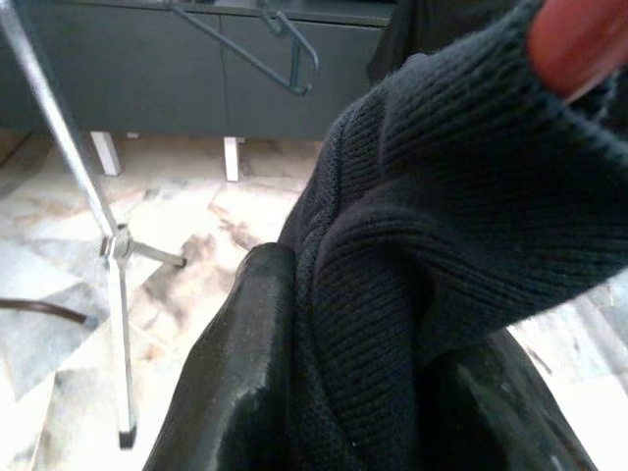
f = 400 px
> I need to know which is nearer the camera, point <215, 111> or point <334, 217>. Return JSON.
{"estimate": "point <334, 217>"}
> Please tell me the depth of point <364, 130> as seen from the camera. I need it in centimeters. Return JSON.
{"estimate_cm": 6.9}
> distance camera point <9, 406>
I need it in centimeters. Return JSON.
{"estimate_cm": 72.0}
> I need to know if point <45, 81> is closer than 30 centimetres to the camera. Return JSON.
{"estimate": false}
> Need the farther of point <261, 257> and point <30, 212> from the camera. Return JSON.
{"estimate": "point <30, 212>"}
